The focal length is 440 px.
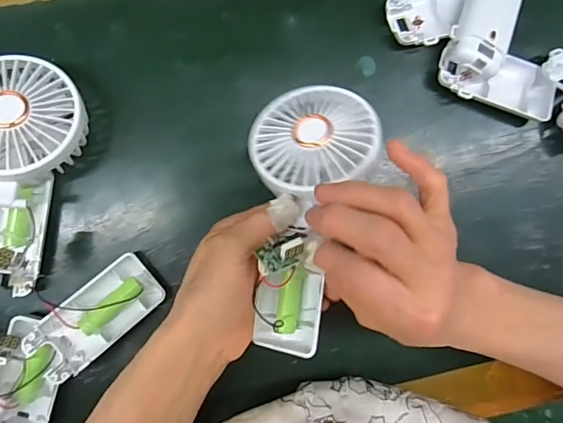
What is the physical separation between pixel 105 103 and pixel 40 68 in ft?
0.177

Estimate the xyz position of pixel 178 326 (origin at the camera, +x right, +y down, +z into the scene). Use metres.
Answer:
(-0.058, 0.064, 0.252)

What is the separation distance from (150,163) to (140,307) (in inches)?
4.30

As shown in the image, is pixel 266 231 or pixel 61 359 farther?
pixel 61 359

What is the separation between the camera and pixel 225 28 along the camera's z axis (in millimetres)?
340

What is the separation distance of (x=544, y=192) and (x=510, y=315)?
0.474 ft

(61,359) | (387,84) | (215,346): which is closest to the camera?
(215,346)

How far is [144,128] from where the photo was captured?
343 millimetres

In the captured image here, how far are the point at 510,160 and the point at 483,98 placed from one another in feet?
0.195

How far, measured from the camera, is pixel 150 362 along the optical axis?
256 mm

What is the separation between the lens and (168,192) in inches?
13.50

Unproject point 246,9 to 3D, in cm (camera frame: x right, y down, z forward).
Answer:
(-2.8, -16.2, 34.0)

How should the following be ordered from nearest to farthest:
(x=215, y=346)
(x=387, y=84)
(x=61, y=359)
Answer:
(x=215, y=346) < (x=61, y=359) < (x=387, y=84)

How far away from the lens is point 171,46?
339 millimetres

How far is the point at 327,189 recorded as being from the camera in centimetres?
23.0

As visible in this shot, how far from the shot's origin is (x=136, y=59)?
0.339m

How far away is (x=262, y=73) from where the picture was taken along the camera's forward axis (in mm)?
345

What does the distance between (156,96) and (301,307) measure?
0.196 meters

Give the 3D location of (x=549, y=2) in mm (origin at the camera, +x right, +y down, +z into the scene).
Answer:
(236, -184, 374)

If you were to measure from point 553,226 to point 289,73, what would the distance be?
252 mm

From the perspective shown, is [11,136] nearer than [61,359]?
Yes

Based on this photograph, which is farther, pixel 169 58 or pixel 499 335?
pixel 169 58

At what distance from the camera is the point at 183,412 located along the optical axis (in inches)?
10.90
